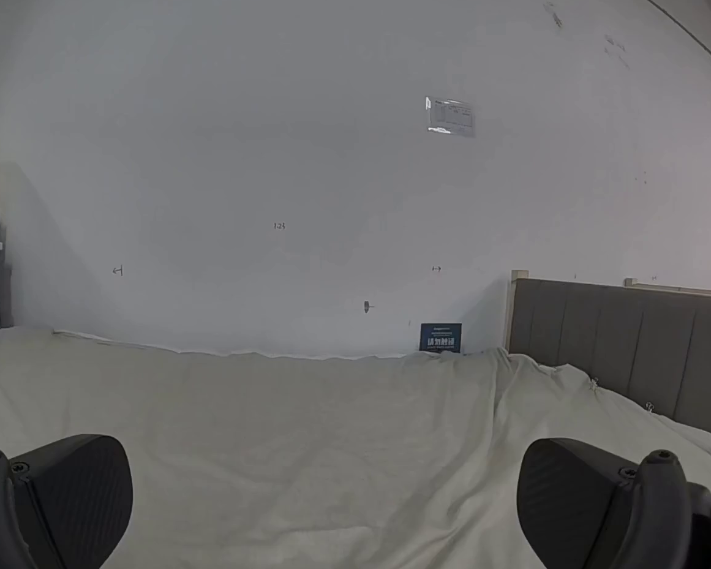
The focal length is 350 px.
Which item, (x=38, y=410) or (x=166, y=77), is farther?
(x=166, y=77)

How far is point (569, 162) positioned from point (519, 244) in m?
0.539

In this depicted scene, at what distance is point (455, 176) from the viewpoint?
52.66 inches

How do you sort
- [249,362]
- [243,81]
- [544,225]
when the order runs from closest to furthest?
[249,362]
[243,81]
[544,225]

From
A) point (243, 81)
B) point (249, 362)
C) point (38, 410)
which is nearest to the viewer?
point (38, 410)

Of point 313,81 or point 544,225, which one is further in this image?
point 544,225

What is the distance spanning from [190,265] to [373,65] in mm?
1089

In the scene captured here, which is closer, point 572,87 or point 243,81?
point 243,81

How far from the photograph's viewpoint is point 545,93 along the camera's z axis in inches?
55.00

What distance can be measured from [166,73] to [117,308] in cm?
99.0

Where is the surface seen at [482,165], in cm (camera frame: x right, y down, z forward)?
(54.0, -49.3, 135.4)

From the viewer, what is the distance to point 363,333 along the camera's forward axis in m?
1.309

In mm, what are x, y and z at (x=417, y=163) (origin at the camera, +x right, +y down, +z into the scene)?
(249, -476, 1308)

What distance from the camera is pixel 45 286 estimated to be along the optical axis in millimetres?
1085

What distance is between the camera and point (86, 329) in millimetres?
1127

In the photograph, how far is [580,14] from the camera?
142.9 centimetres

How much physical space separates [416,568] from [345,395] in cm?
52.5

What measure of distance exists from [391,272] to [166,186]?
0.926m

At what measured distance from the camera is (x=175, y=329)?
3.910 feet

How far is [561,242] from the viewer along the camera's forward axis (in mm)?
1443

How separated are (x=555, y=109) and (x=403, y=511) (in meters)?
1.795

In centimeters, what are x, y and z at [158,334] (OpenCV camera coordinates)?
(-75.0, 19.9, 118.1)

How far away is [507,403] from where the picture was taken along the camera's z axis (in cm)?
74.7
